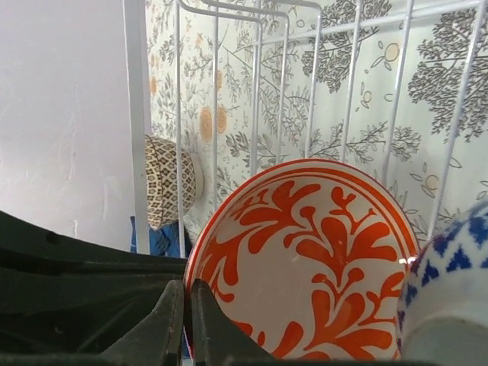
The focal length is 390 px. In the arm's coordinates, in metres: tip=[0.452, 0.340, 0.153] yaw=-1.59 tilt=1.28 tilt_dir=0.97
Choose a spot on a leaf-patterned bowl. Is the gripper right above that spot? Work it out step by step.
Leaf-patterned bowl: pixel (300, 255)
Where the gripper would land: (399, 257)
Gap right in the image ≈ -0.029 m
Gap up in the image ≈ -0.006 m
Image right, in the arm's axes = (cos(yaw), sin(yaw)) = (cos(-1.59), sin(-1.59)) = (-0.019, -1.000)
Image up, in the arm's axes = (-sin(yaw), cos(yaw)) = (1.000, -0.019)
Move = gap right · image right + gap up · image up = -0.029 · (-0.019, -1.000) + (-0.006) · (1.000, -0.019) = (-0.005, 0.029) m
Target = tip + move = (0.452, 0.340) + (-0.005, 0.029) = (0.447, 0.369) m
Length of the move = √((-0.005)² + 0.029²) = 0.029 m
Lined up (within 0.02 m)? 0.029 ≥ 0.02, so no
